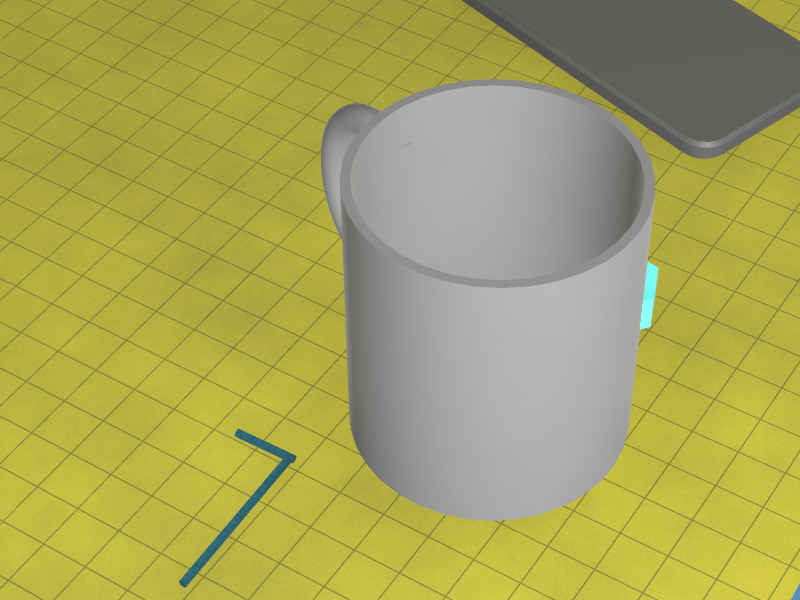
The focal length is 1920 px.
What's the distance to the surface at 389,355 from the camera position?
Maybe 21.5 inches.
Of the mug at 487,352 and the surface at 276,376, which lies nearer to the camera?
The closer one is the mug at 487,352.
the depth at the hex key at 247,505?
22.9 inches, roughly.
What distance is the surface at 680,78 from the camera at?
28.3 inches.
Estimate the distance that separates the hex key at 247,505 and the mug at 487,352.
That's roughly 3.9 inches.
